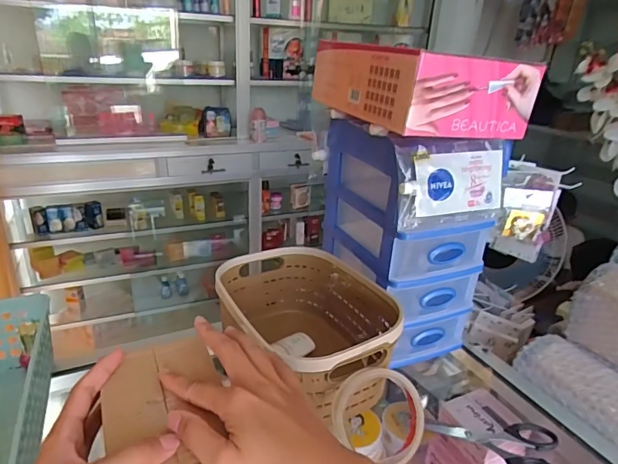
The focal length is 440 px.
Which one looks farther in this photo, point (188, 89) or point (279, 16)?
point (188, 89)

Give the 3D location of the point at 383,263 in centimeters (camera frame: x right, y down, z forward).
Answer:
(8.1, 3.5, 48.0)

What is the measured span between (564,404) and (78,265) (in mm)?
1681

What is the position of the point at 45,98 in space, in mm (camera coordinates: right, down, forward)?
(-950, -479, 1570)

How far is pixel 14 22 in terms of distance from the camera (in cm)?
152.4

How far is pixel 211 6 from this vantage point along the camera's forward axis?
5.508 ft

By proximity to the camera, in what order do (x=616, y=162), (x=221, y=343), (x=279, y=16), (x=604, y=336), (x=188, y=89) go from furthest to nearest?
(x=188, y=89)
(x=279, y=16)
(x=616, y=162)
(x=604, y=336)
(x=221, y=343)

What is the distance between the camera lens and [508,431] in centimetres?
44.3

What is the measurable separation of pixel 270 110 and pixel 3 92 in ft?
3.364

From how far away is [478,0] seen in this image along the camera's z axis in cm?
218.2

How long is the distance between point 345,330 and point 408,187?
8.83 inches

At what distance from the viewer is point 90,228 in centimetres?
163.7

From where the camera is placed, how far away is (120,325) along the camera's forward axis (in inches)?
74.08

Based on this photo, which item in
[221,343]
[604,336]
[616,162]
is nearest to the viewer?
[221,343]

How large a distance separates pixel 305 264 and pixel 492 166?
0.836 ft

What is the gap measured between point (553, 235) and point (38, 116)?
182.3cm

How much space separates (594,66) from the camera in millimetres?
1035

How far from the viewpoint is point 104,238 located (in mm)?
1689

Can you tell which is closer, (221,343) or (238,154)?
(221,343)

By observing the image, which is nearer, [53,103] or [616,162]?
[616,162]

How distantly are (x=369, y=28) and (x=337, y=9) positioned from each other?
179 mm

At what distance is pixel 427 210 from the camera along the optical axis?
1.400ft

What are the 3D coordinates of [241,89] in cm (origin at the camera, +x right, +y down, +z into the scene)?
(-27.0, -56.2, 176.3)
